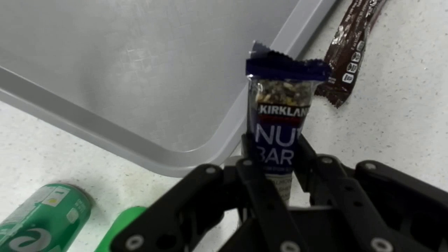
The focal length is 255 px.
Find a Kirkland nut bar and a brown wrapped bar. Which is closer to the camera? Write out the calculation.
Kirkland nut bar: at (281, 101), depth ≈ 13.5 cm
Brown wrapped bar: at (349, 55), depth ≈ 19.9 cm
Compare the depths: 13.5 < 19.9
Closer to the camera: Kirkland nut bar
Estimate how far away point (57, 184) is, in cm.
25.1
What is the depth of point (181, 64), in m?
0.22
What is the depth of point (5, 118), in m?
0.23
